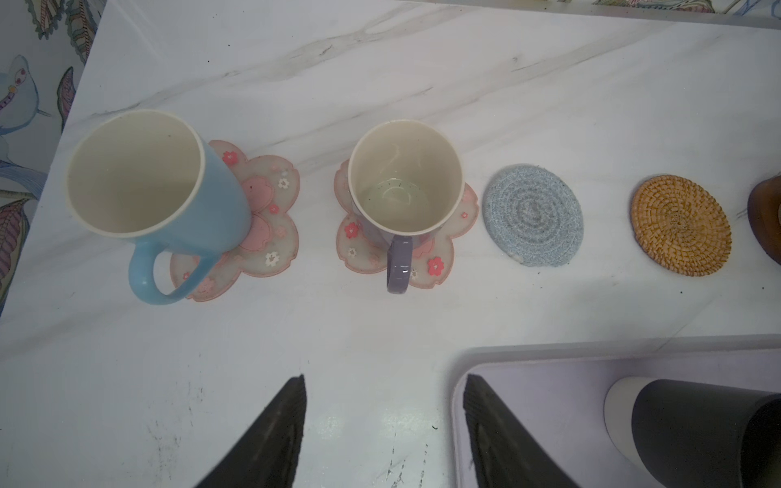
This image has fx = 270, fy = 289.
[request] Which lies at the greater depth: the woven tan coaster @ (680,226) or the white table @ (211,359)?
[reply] The woven tan coaster
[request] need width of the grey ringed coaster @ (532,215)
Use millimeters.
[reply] About 109 mm
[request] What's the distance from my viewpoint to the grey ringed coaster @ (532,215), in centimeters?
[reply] About 29.0 cm
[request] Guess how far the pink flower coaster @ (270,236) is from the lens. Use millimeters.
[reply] About 272 mm
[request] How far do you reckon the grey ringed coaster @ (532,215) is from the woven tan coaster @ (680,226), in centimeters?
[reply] About 16.5 cm
